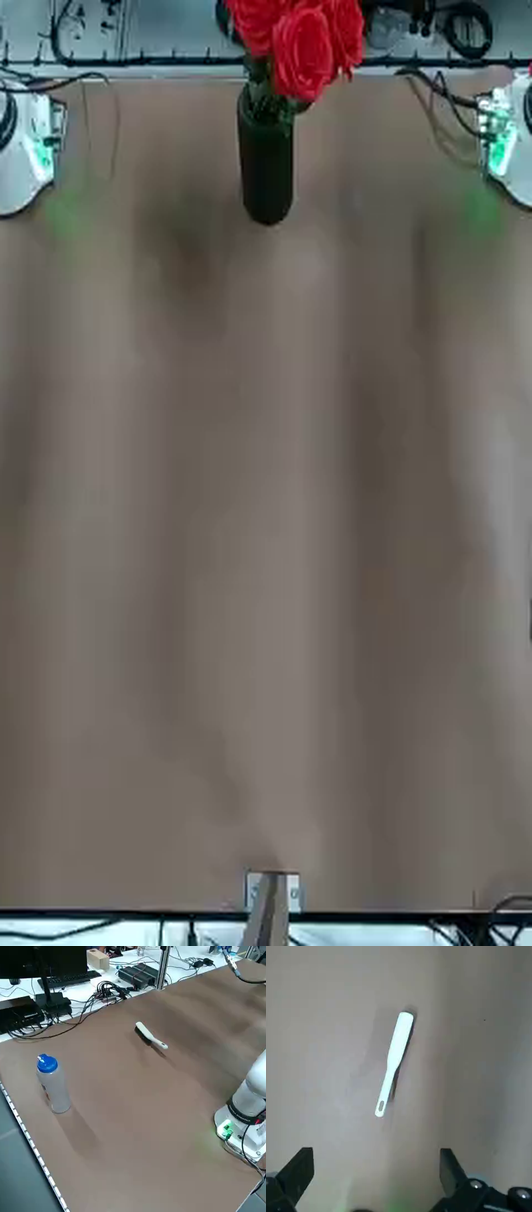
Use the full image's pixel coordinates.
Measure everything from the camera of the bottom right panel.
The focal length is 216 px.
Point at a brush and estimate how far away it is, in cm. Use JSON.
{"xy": [393, 1063], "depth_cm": 57.2}
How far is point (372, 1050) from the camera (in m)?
0.61
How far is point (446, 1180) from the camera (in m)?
0.12
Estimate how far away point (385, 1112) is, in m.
0.64
